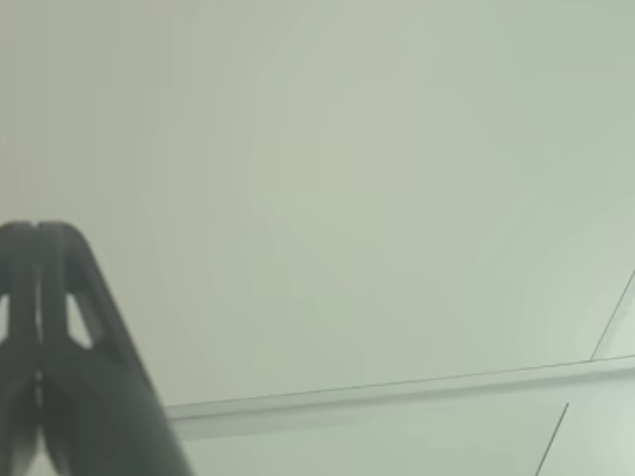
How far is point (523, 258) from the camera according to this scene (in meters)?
1.003

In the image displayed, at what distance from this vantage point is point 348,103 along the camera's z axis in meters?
0.796

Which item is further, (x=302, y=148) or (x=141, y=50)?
(x=302, y=148)

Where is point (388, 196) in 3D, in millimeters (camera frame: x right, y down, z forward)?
(70, -45, 884)

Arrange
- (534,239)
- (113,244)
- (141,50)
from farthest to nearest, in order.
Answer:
(534,239)
(113,244)
(141,50)

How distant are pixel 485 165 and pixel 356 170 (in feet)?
0.447

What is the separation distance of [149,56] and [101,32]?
0.051 m

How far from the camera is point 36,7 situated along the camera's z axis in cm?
61.7

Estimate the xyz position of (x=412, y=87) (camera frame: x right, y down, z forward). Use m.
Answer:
(0.087, -0.145, 0.809)

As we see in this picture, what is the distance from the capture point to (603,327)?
1115 millimetres

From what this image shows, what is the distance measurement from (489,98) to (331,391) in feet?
1.339

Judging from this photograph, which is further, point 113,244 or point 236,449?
point 236,449

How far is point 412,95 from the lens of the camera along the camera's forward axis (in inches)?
32.06

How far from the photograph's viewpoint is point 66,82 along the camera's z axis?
26.46 inches

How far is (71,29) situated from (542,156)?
20.27 inches

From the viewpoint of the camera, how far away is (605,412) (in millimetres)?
1175

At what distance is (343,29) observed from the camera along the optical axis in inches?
29.21

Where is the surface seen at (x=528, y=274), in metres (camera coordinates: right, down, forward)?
(0.229, 0.040, 1.022)

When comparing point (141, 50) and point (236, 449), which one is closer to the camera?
point (141, 50)

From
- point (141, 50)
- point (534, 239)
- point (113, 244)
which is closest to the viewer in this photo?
point (141, 50)

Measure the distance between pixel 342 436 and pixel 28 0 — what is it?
26.87 inches

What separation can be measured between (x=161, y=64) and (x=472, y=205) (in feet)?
1.284

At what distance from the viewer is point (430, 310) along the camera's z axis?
3.303 ft
